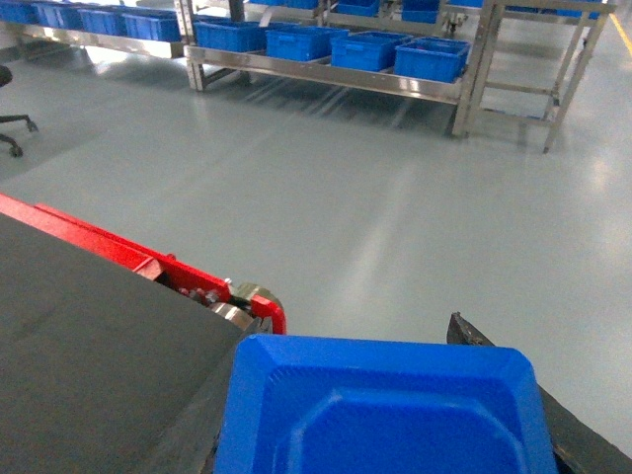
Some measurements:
> Does the gap between the lens and the surface at [339, 444] exceed 2.5 cm? Return a boolean.
true
> Work out how far the surface at [495, 410] is from the surface at [186, 386]. Report lengths in cm.
34.3 cm
> The surface at [415, 375] vs the surface at [109, 353]: is the first one nearer the camera? Return a boolean.
true
> Assess if the surface at [186, 386] is at a larger distance from the camera than the surface at [405, 375]. Return a boolean.
true
> is the camera less than 3 cm away from the surface at [495, 410]
Return a boolean.
false
> The surface at [405, 375] to the surface at [109, 353], how far, in cm?
38.1 cm
> In this picture, how far from the camera is the surface at [96, 314], in cm?
40.4 cm
> How far is the surface at [96, 314] from the surface at [415, 375], in cm?
42.3 cm
